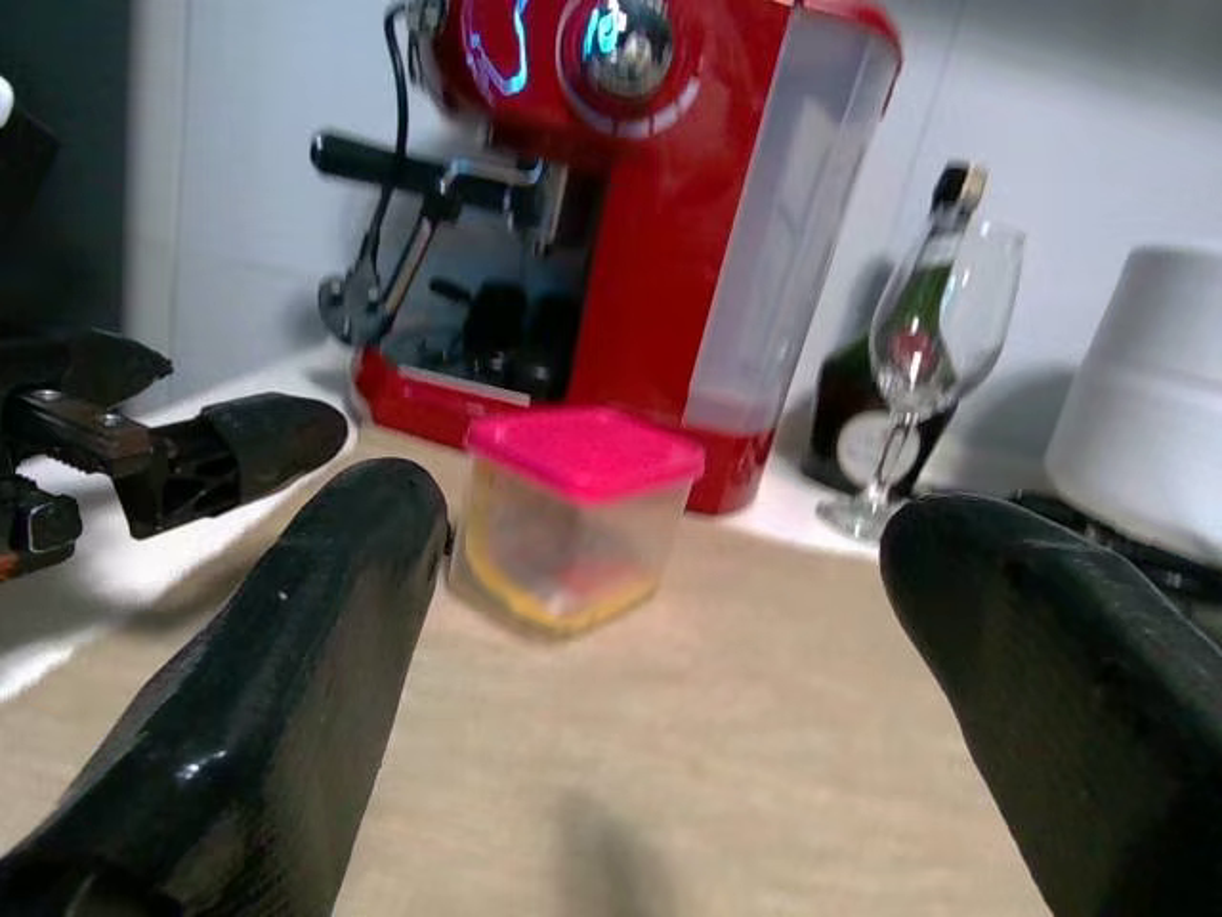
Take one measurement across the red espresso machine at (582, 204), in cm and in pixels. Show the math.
Real size ≈ 33.0 cm
Endpoints: (320, 133), (825, 270)
Size in the image = sqrt((825 - 320)^2 + (270 - 133)^2) = 523 px
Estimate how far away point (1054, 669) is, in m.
0.069
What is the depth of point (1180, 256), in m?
0.462
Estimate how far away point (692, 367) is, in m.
0.436
